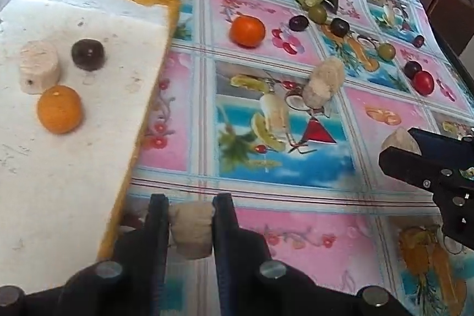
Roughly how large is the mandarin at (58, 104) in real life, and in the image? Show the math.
True size ≈ 3.2 cm
Endpoints: (54, 85), (64, 133)
Size in pixels = √((64 − 54)² + (133 − 85)²) = 49 px
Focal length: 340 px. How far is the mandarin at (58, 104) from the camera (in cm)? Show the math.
Depth = focal length × true size ÷ size in pixels = 340 × 3.2 ÷ 49 = 22.2 cm
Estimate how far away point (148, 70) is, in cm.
28.0
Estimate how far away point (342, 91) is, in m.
0.327
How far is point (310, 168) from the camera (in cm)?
25.1
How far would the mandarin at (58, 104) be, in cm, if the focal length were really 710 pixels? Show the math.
Depth = focal length × true size ÷ size in pixels = 710 × 3.2 ÷ 49 = 46.4 cm
